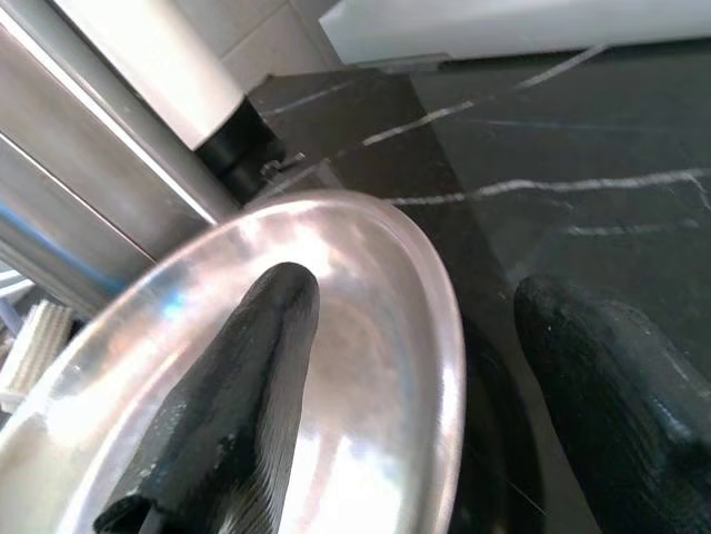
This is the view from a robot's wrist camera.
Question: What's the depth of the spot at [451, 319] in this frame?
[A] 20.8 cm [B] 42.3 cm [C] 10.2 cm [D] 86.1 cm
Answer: C

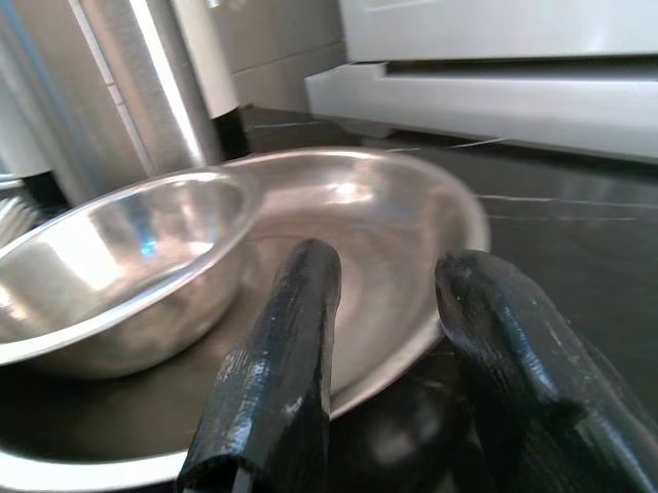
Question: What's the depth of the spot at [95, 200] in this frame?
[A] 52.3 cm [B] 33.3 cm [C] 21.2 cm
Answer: C

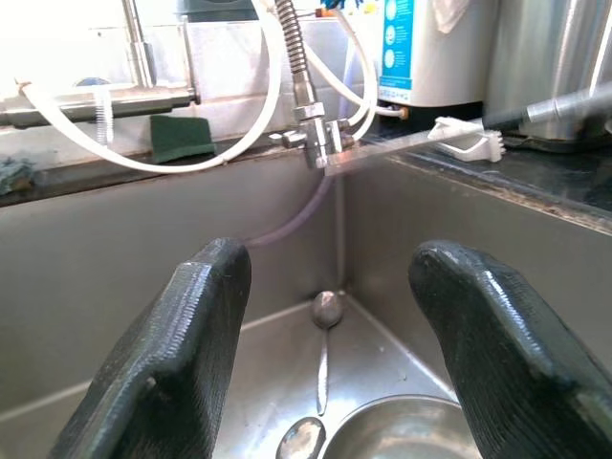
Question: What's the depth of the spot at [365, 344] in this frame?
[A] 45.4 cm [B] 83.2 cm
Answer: A

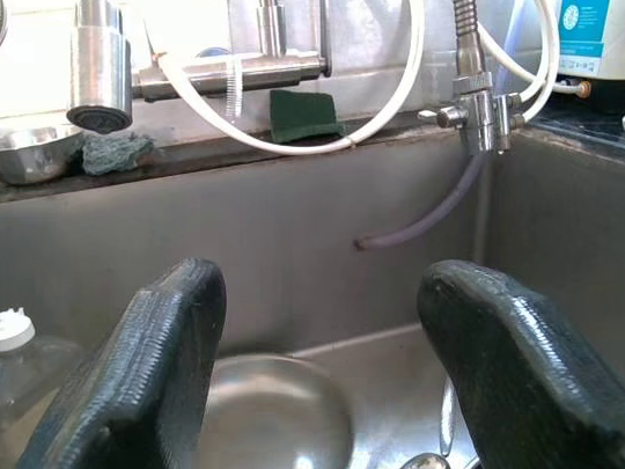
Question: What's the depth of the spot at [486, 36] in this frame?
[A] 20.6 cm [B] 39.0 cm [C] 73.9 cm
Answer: B

